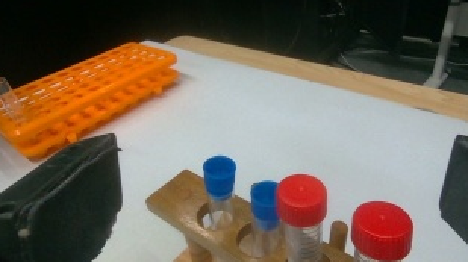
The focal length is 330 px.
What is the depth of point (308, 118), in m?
0.41
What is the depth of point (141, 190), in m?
0.33
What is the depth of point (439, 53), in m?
1.54
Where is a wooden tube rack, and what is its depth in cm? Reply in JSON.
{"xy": [176, 202], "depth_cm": 19.7}
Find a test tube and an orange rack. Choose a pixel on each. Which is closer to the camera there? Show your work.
Test tube: at (382, 223), depth ≈ 11.7 cm
Orange rack: at (71, 102), depth ≈ 39.6 cm
Comparison: 11.7 < 39.6
Closer to the camera: test tube
